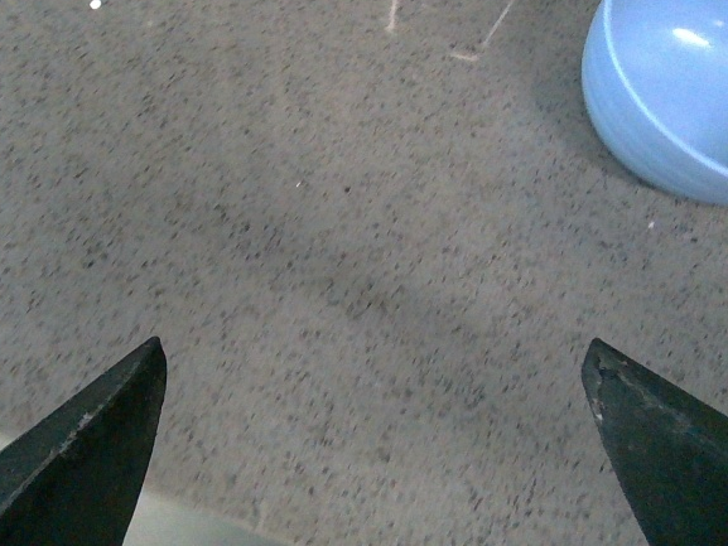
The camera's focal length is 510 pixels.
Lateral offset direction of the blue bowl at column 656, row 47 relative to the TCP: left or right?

right

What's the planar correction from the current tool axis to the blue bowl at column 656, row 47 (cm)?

right 17.1 cm, then up 3.0 cm

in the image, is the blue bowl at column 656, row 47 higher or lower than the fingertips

higher

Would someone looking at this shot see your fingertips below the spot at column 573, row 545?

no

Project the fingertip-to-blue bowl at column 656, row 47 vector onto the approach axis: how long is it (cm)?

about 21.0 cm

